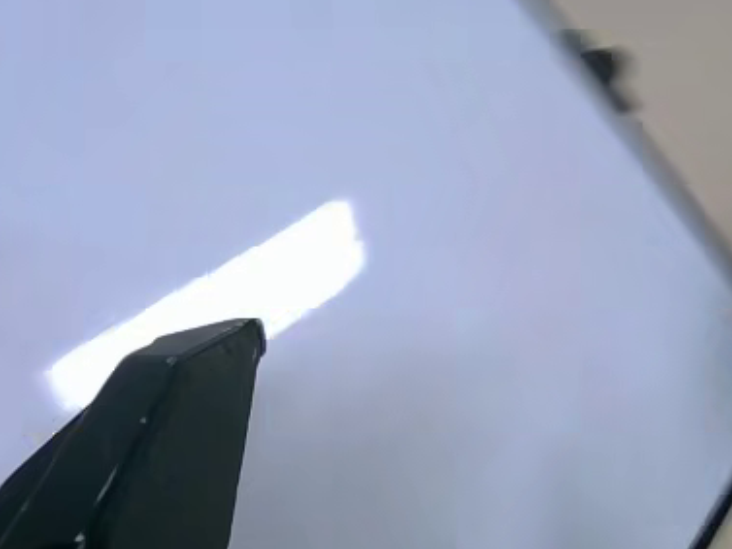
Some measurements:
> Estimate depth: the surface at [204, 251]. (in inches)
6.8 inches
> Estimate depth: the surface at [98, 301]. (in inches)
6.2 inches
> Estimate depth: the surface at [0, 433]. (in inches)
5.6 inches
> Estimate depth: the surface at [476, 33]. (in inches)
9.6 inches
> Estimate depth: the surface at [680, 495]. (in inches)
8.0 inches
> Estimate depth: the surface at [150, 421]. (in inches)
2.8 inches
